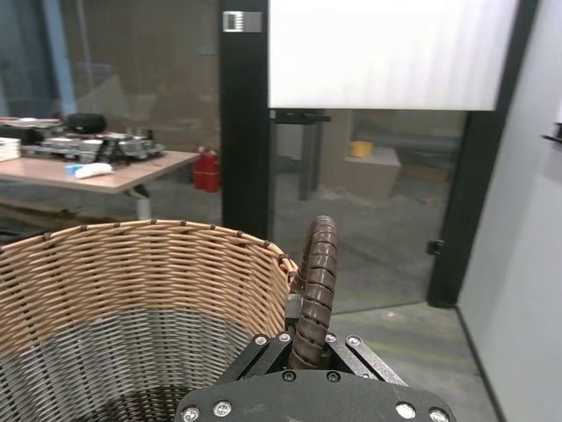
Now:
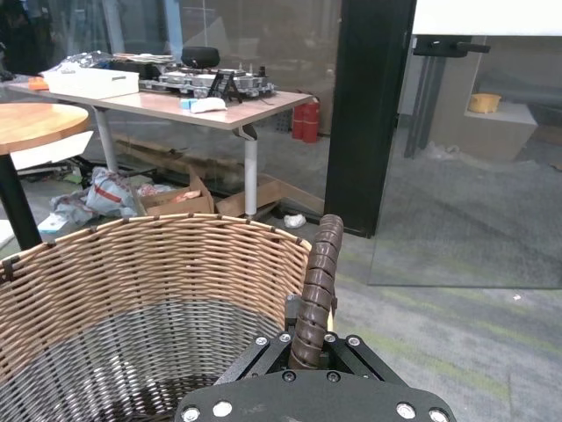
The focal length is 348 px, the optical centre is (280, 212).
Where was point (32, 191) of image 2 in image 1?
out of view
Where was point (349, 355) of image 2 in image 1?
on the gripper
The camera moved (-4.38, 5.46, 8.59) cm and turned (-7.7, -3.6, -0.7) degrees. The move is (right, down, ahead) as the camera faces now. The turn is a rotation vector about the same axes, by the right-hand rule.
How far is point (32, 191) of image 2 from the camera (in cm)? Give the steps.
Match in image 1: out of view, so can't triangulate
Depth by eye: about 223.2 cm
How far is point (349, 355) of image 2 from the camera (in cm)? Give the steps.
Match in image 1: it moves with the camera, so can't triangulate
Depth by eye: about 13.5 cm
